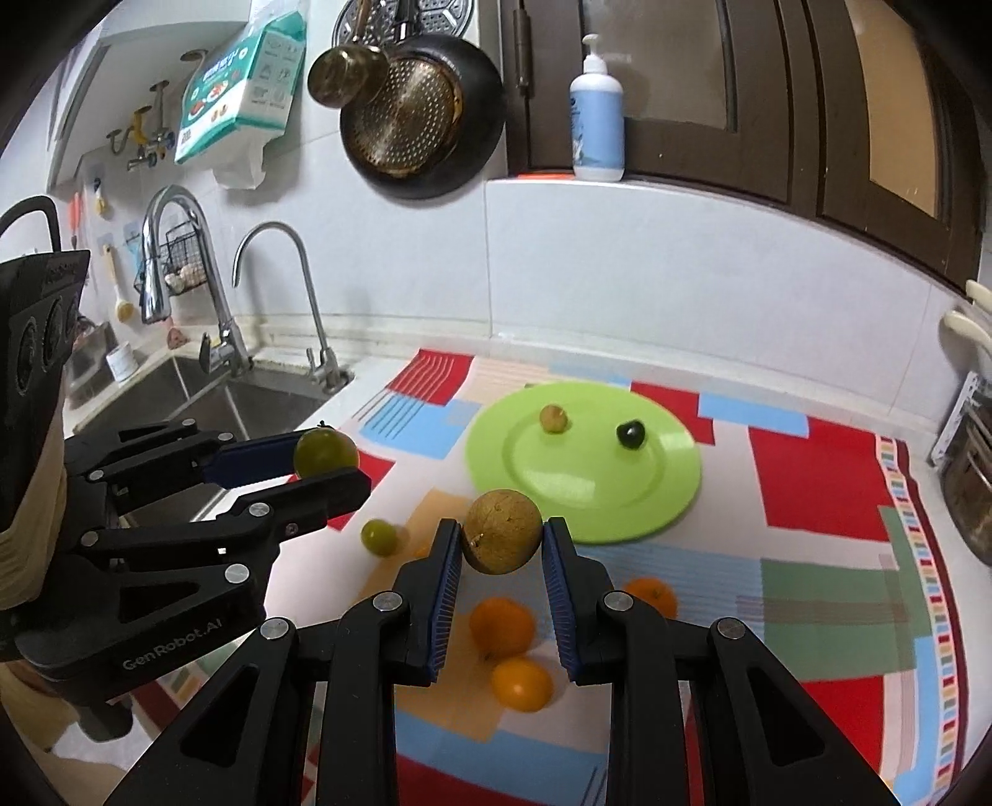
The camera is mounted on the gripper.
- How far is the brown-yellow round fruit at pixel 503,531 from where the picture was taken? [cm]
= 10.9
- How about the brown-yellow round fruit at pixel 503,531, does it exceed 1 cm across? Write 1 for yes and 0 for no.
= 1
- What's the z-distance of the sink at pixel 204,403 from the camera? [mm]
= 538
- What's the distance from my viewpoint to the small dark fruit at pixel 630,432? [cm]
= 35.5
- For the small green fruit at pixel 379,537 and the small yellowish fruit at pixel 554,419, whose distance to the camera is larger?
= small yellowish fruit
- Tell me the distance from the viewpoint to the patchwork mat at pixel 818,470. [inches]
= 12.5
